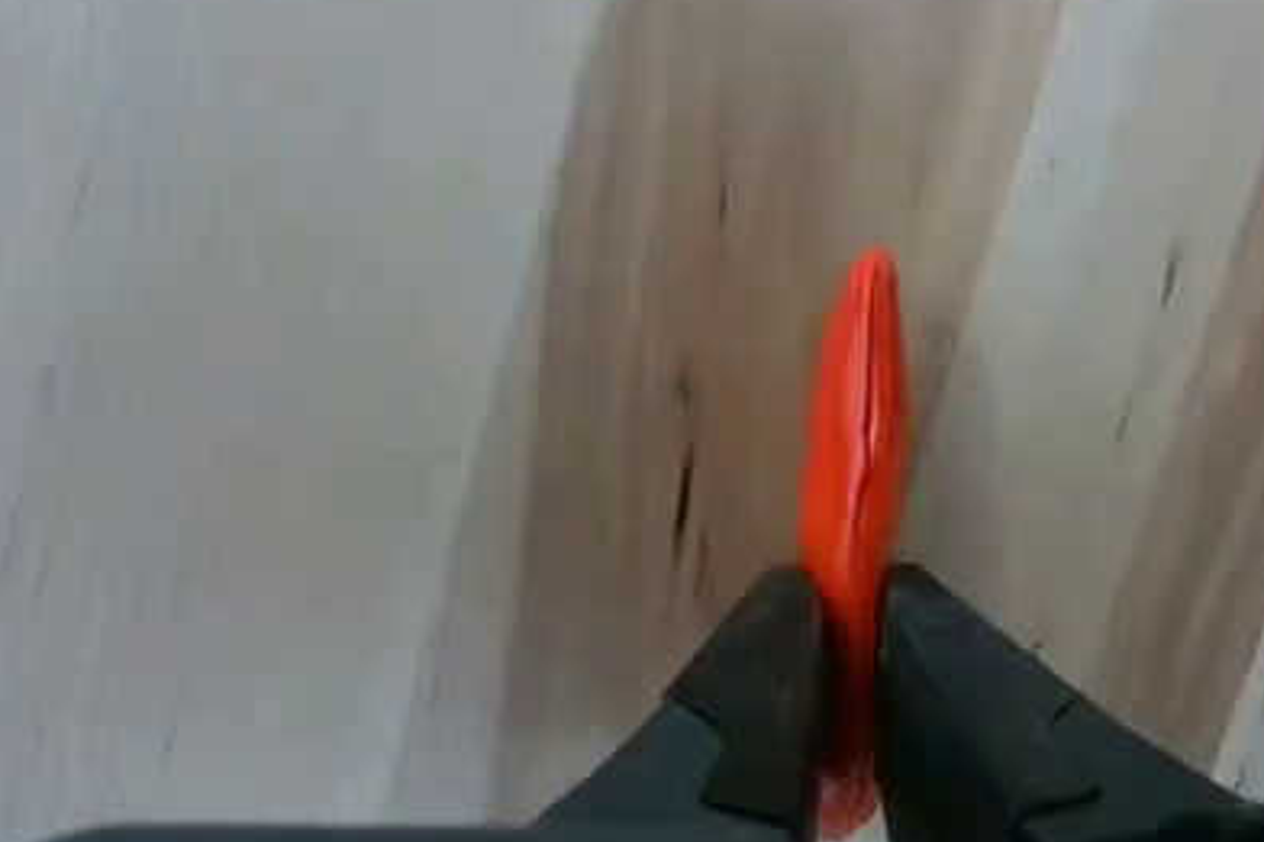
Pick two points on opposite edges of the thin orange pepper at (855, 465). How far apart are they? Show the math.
Real size ~ 5.6 cm
Edges: (826, 836), (873, 254)
Size in pixels = sqrt((873 - 826)**2 + (836 - 254)**2) = 584 px
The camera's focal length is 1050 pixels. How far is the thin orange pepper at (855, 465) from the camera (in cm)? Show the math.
Distance from the camera = focal length * real size / size in pixels = 1050 * 5.6 / 584 = 10.1 cm
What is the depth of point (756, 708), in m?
0.072
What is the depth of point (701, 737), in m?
0.068
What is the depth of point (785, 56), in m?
0.101
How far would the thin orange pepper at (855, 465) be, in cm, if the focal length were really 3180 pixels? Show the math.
Distance from the camera = focal length * real size / size in pixels = 3180 * 5.6 / 584 = 30.5 cm
